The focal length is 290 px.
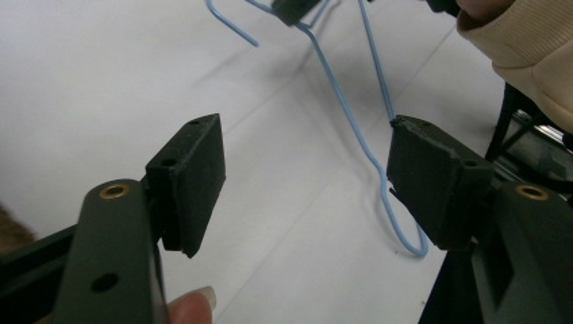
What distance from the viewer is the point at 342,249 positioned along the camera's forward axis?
218 millimetres

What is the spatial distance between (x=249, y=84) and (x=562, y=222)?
0.832ft

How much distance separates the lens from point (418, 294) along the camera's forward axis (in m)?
0.212

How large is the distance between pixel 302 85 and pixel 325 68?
40 mm

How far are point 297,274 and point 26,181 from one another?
19.2cm

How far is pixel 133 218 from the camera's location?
6.6 cm

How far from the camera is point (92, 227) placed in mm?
63

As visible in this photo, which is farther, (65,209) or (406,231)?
(406,231)

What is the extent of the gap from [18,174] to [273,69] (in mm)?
221

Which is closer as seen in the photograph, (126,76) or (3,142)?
(3,142)

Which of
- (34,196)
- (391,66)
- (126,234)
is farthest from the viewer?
(391,66)

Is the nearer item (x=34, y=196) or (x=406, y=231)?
(x=34, y=196)

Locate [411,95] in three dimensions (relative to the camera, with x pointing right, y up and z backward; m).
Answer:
(0.139, 0.074, -0.324)

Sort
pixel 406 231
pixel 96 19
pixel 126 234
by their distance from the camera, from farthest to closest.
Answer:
pixel 96 19 > pixel 406 231 > pixel 126 234

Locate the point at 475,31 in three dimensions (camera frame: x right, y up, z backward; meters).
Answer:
(0.146, 0.101, -0.226)

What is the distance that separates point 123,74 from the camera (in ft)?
0.832

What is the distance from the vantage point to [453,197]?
7.9cm

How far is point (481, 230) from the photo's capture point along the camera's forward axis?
7.5 cm

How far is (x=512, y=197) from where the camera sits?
0.068m

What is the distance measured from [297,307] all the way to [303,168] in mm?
106

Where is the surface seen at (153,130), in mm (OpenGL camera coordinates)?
(-106, 25, -233)

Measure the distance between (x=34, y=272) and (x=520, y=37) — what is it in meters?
0.290

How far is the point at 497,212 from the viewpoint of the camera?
6.9cm
